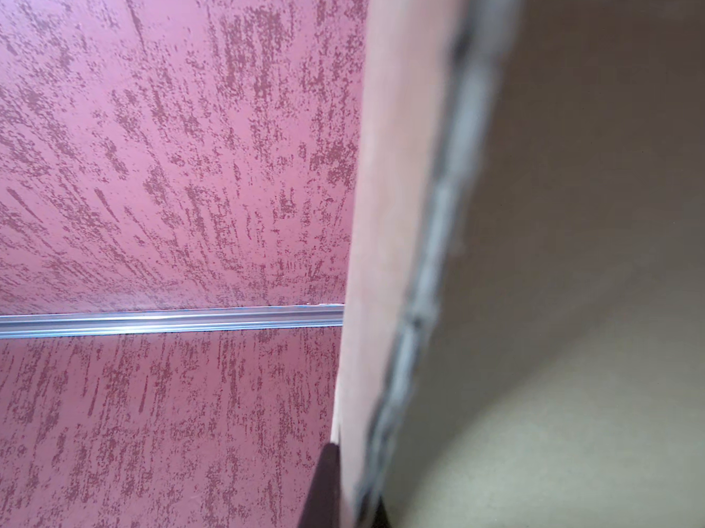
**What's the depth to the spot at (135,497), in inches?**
24 inches

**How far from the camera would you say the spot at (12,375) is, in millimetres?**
646 millimetres

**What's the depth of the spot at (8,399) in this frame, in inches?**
25 inches

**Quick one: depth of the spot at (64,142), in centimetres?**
33 centimetres

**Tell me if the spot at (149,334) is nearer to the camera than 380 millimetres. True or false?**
false

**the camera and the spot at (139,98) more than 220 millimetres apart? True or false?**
true

